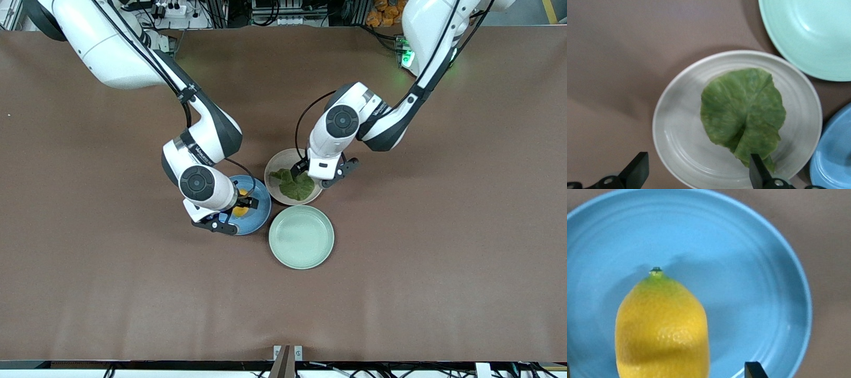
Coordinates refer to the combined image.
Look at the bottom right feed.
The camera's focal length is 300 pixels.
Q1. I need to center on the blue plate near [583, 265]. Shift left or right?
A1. Left.

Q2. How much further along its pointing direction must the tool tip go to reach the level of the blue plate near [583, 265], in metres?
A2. 0.045 metres.

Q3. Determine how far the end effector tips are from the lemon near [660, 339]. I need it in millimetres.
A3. 15 millimetres.

